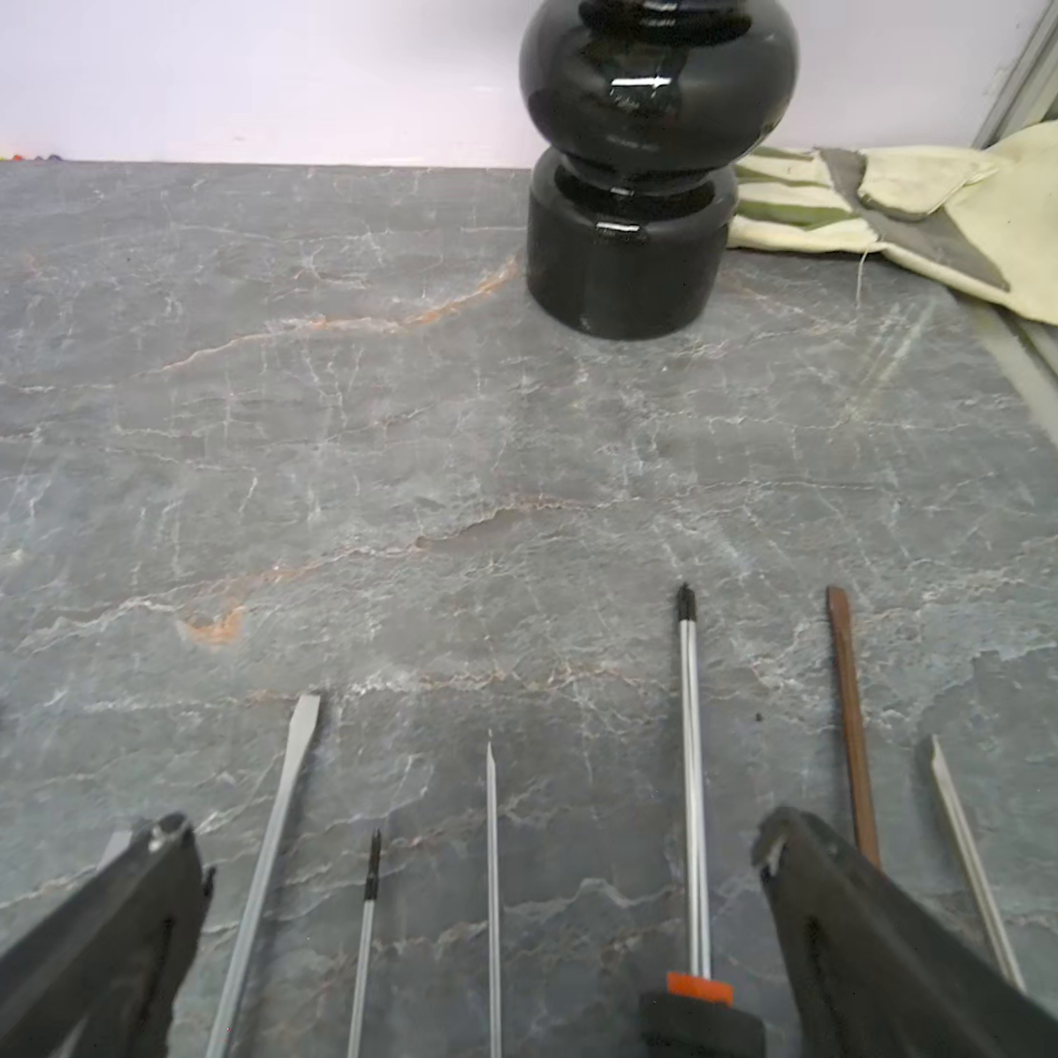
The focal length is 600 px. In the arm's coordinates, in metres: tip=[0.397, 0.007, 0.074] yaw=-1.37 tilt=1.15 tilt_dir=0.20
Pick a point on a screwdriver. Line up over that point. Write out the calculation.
Screwdriver: at (693, 1025)
Going straight down, the gripper lands at: (486, 919)
Gap right in the image: about 0.040 m
Gap up in the image: about -0.019 m
Image right, in the arm's axes = (cos(yaw), sin(yaw)) = (cos(-1.37), sin(-1.37)) = (0.199, -0.980)
Image up, in the arm's axes = (-sin(yaw), cos(yaw)) = (0.980, 0.199)
Move = gap right * image right + gap up * image up = 0.040 * (0.199, -0.980) + (-0.019) * (0.980, 0.199) = (-0.011, -0.043) m
Target = tip + move = (0.397, 0.007) + (-0.011, -0.043) = (0.386, -0.036) m
Distance to move = sqrt((-0.011)^2 + (-0.043)^2) = 0.044 m
Lined up already (within 0.02 m)? 0.044 >= 0.02, so no
